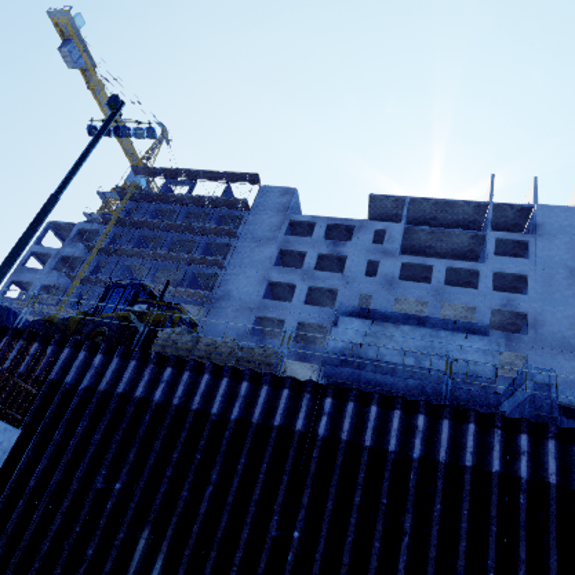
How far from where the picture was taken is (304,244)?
4482cm

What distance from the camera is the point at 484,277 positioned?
129 feet

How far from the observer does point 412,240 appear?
45.5 meters

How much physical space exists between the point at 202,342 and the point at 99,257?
1595 inches

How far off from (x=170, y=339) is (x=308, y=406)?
4982 mm

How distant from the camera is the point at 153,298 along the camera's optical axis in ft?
56.3

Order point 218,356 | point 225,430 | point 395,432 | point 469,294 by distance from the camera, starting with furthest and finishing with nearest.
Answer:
point 469,294
point 218,356
point 225,430
point 395,432

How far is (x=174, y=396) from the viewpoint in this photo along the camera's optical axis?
10.2 m

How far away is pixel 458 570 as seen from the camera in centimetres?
722

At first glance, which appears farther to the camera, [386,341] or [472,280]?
[472,280]

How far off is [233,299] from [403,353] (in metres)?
32.3

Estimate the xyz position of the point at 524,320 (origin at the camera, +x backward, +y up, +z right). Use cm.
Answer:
(-3810, -299, 2069)

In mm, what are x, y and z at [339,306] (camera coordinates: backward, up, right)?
(-12584, -594, 1497)

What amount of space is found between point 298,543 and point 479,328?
7118 mm

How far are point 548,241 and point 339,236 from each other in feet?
64.2

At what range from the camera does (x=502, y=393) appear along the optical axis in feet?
36.2

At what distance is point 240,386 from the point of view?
10114 mm

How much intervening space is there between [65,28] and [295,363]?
52845 millimetres

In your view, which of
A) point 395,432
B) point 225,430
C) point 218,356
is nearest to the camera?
point 395,432

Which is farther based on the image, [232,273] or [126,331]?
[232,273]

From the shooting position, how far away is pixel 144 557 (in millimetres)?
8195

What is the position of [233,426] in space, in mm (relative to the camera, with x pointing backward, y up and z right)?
(-9521, -3114, -1196)
